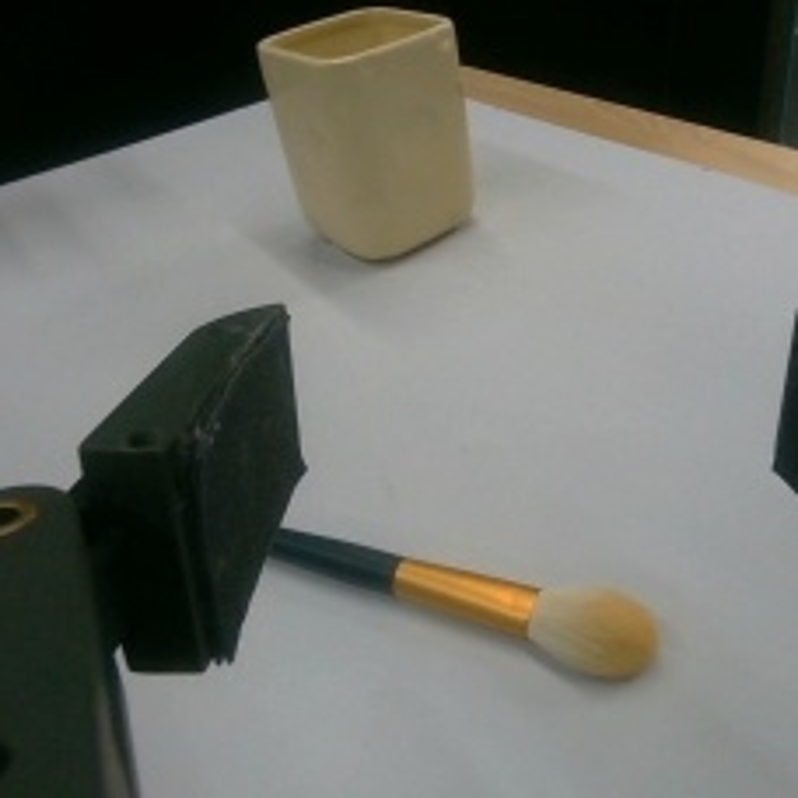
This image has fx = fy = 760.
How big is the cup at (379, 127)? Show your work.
True span ≈ 13.7 cm
Edge pixels: (346, 12), (414, 247)
Span in the image = √((414 - 346)² + (247 - 12)²) = 245 px
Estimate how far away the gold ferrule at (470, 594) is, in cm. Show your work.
True span ≈ 4.4 cm
Edge pixels: (395, 572), (529, 612)
Span in the image = √((529 - 395)² + (612 - 572)²) = 140 px
Distance from the camera = focal length · true span / span in the image = 760 · 4.4 / 140 = 23.9 cm
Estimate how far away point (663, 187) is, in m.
0.46
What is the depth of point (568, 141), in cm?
53.4
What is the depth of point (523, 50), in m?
1.09
